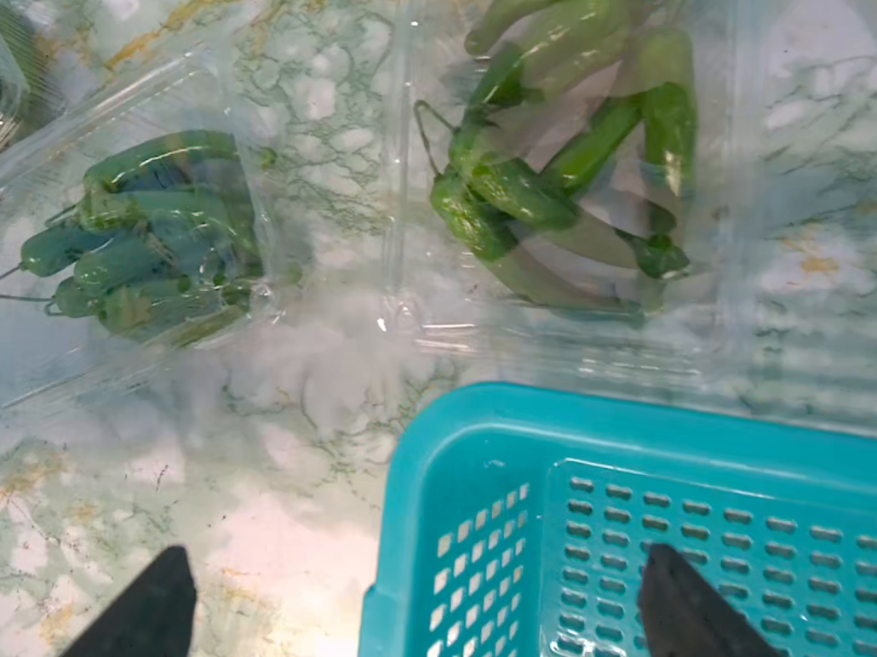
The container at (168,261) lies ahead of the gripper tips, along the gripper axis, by 0.199 m.
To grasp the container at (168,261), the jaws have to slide left.
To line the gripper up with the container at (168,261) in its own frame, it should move 0.122 m left and 0.048 m down.
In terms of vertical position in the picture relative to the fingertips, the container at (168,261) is further up.
